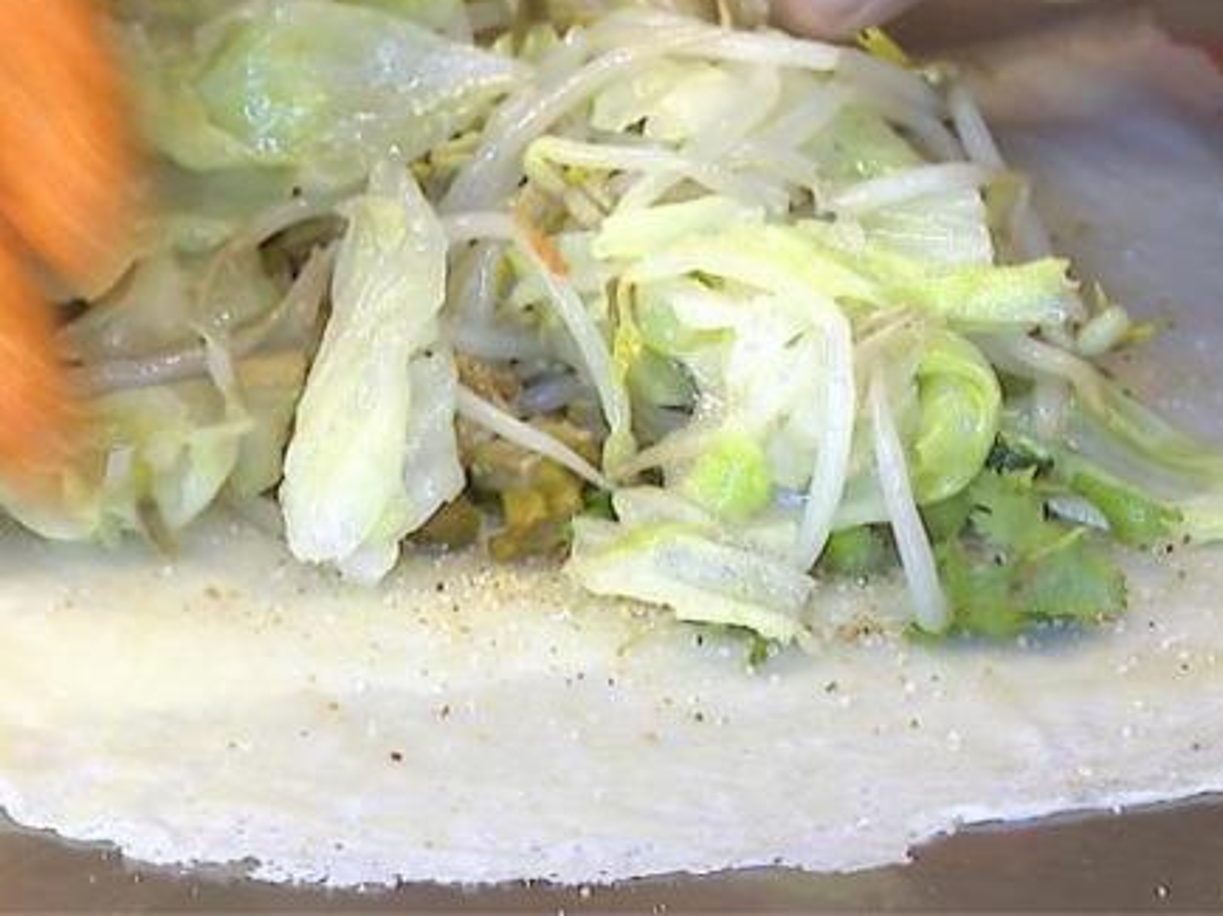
Can I get the width of the shredded vegetable strand at (903, 508), in cm?
roughly 0.5 centimeters
Kindly provide the distance between the vegetable filling pile at (576, 257) and the shredded vegetable strand at (903, 508). In cm, please.
roughly 7.2 centimeters
